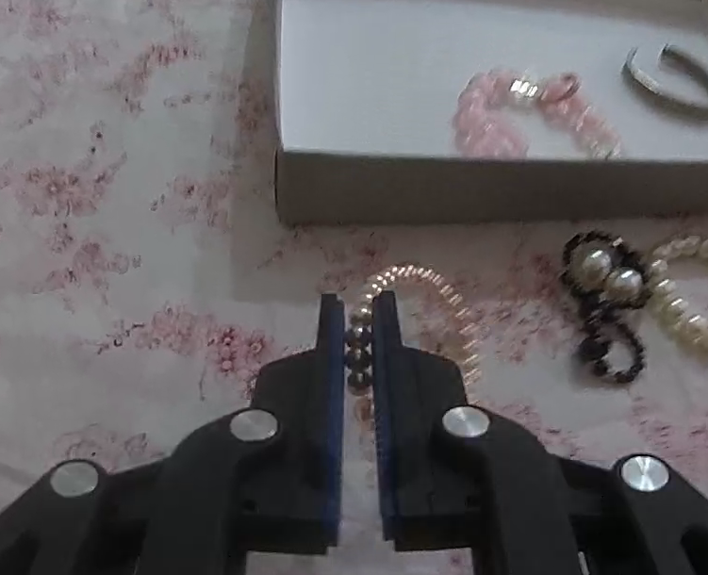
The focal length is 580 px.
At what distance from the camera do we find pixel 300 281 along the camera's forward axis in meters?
0.194

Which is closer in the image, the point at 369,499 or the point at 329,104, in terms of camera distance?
the point at 369,499

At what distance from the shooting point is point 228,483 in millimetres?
69

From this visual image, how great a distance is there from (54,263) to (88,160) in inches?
2.11

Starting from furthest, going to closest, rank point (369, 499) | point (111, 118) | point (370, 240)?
point (111, 118), point (370, 240), point (369, 499)

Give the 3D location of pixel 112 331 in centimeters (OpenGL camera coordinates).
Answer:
(-7.6, -1.6, -17.4)

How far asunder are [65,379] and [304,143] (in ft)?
0.425

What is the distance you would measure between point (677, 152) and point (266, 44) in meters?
0.219

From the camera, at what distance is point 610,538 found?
6.7 cm

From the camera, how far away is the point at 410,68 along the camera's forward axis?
10.65 inches

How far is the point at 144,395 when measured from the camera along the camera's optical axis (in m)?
0.163

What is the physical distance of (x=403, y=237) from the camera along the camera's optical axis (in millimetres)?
209

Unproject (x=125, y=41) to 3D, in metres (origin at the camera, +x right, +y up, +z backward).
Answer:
(-0.122, 0.125, -0.269)

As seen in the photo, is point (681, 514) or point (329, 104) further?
point (329, 104)

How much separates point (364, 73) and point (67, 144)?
14.3 cm

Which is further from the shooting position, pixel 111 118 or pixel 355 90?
pixel 355 90

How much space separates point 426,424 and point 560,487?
0.023 metres

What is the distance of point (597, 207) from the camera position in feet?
0.703

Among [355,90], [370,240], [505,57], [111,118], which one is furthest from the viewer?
[505,57]

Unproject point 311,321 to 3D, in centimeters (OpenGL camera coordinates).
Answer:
(-1.3, -1.1, -18.4)

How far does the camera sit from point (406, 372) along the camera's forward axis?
95 mm

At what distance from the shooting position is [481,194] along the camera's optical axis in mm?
201

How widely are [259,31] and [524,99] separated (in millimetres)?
143
